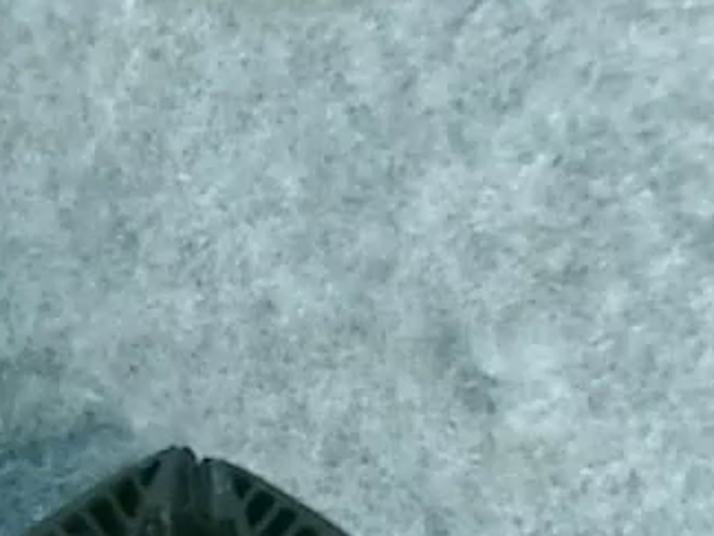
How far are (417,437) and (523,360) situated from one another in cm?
1.8

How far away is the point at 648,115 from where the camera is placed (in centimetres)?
14.2

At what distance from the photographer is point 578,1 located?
145 millimetres

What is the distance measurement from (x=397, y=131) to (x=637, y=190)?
3.4cm

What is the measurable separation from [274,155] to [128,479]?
5.1cm

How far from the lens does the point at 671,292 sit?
138mm

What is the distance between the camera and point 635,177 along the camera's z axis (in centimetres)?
14.1

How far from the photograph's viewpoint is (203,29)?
0.146m

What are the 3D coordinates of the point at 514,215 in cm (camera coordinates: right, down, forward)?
(2.2, -0.7, 14.0)

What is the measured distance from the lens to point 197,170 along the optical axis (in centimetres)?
14.2

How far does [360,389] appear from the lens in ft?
0.447

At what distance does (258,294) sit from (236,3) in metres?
0.044

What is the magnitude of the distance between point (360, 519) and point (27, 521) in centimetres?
4.6

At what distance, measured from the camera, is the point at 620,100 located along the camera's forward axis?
0.468 feet

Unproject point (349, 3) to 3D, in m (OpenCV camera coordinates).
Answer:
(-0.001, -0.038, 0.146)

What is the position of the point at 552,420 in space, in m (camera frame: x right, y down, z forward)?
(0.026, 0.020, 0.135)

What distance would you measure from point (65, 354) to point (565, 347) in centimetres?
6.9

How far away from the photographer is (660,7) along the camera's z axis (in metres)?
0.145
